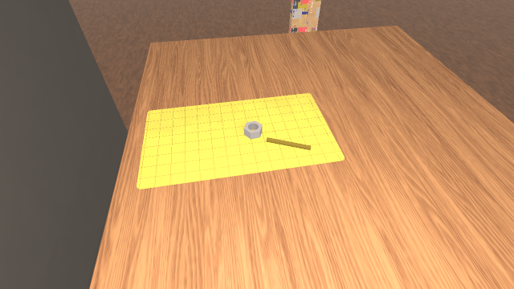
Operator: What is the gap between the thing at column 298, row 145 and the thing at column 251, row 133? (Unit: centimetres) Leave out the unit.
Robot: 1.8
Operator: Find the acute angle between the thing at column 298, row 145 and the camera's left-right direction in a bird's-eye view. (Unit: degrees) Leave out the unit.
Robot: 16
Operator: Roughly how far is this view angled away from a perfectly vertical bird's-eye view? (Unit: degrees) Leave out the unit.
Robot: 45
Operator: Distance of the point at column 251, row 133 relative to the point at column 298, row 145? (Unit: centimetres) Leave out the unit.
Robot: 10.9
